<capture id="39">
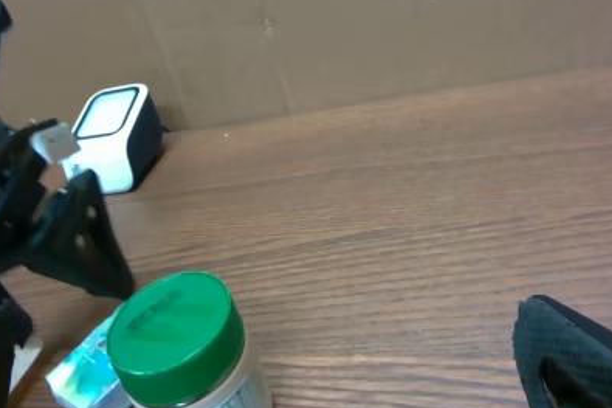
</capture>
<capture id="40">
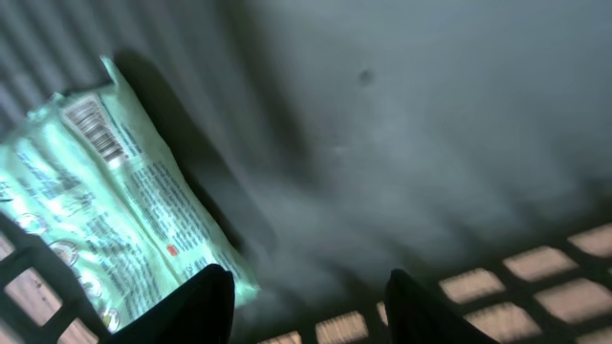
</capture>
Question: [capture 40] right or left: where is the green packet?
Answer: left

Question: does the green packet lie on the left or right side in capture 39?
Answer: left

